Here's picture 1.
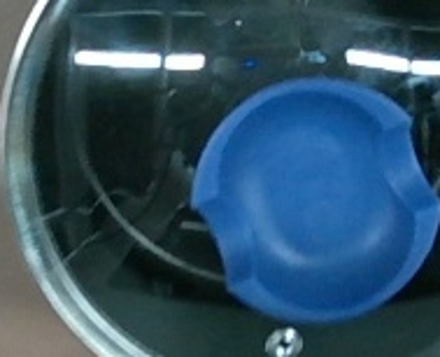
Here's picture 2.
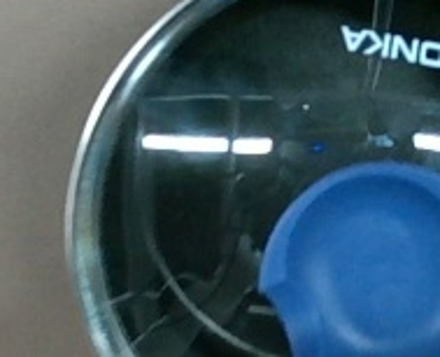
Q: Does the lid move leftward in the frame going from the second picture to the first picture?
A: yes
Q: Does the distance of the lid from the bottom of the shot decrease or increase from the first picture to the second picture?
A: decrease
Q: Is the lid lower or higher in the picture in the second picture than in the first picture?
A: lower
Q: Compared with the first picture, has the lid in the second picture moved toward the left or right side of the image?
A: right
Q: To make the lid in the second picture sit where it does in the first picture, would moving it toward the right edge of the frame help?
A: no
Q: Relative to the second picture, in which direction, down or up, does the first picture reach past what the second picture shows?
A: down
